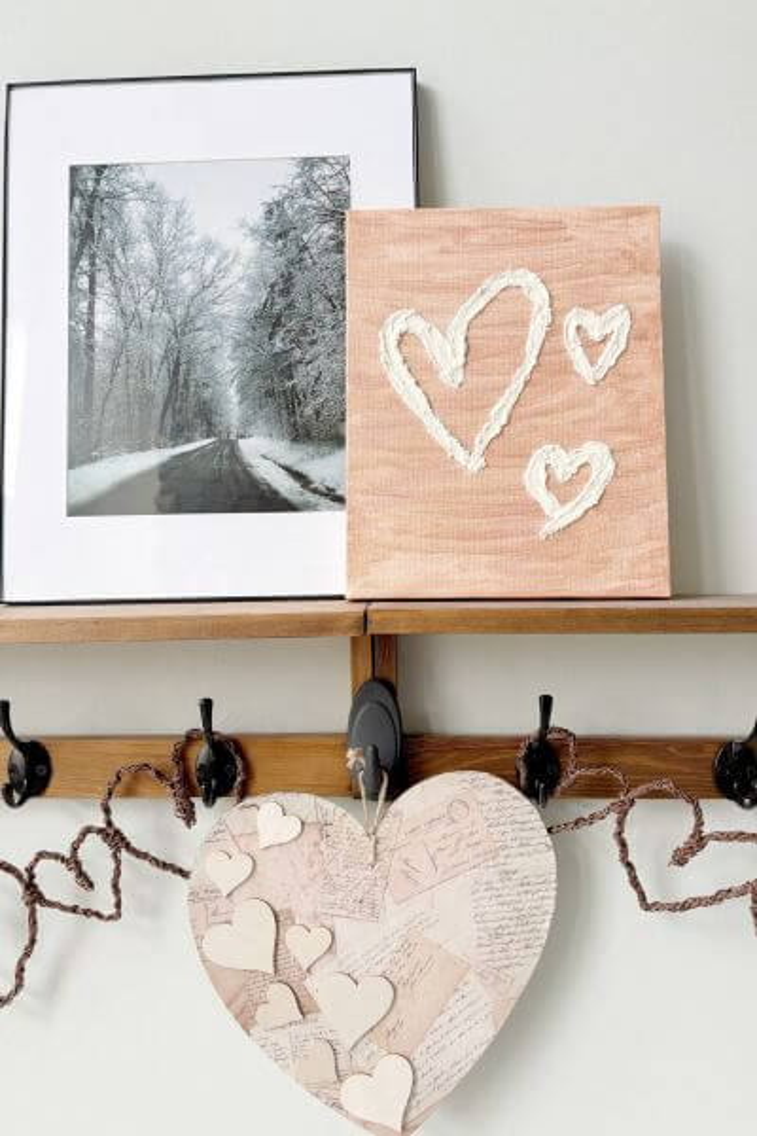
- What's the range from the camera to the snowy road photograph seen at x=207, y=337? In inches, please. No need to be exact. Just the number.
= 43
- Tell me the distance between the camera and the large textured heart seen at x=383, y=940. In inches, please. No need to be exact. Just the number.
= 41
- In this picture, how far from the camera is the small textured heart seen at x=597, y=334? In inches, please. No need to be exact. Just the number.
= 40
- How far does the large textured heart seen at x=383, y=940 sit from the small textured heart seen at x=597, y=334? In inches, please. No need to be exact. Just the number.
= 16
